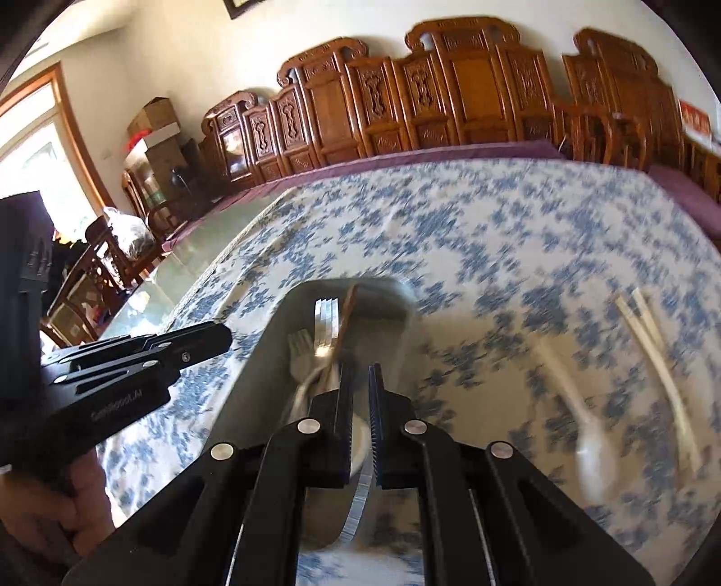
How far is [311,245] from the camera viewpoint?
433 mm

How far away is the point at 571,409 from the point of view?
14.9cm

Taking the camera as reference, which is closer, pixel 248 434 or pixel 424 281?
pixel 248 434

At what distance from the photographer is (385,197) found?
1.615 feet

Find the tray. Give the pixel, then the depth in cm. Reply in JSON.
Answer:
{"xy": [270, 361], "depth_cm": 23.0}

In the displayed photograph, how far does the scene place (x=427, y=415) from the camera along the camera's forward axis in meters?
0.19

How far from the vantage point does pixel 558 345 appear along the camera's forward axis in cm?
18.9

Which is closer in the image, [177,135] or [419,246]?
[419,246]

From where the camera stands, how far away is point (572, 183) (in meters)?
0.37

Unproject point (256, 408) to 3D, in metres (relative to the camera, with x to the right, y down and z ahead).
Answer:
(-0.085, 0.087, 0.209)

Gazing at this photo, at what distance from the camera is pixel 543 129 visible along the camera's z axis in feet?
2.66

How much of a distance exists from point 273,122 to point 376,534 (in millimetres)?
1692

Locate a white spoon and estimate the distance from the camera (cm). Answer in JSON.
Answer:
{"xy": [581, 419], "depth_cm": 14.0}

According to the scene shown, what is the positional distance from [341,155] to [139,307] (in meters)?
1.14

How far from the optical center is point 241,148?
142.0 centimetres

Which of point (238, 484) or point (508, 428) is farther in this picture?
point (508, 428)

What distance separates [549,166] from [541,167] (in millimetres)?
22

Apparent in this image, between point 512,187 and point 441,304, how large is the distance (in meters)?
0.31

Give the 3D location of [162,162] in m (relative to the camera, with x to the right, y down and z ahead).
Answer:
(-1.335, -0.968, 1.352)
